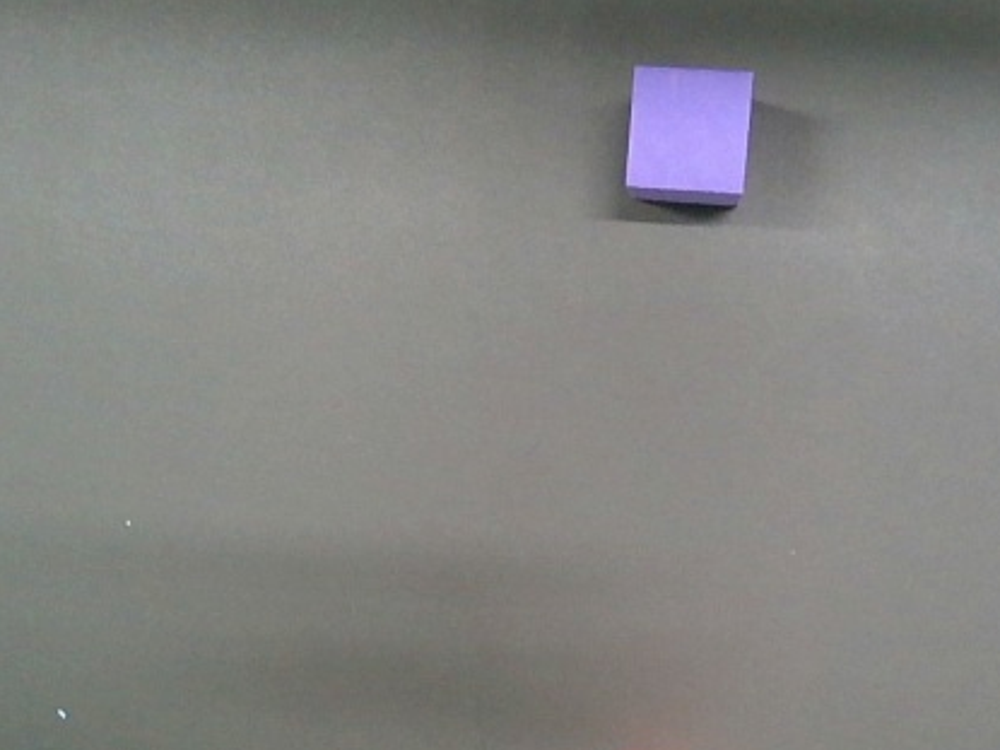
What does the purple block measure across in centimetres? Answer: 6.0 centimeters
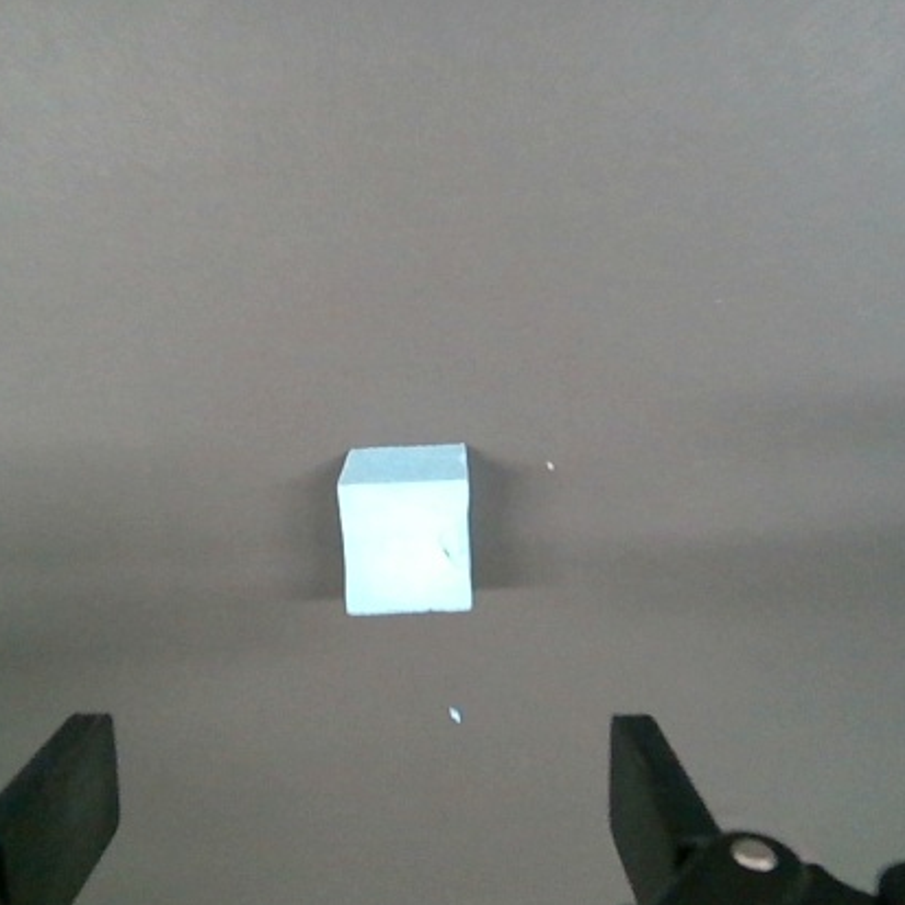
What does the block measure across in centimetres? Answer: 5.5 centimeters
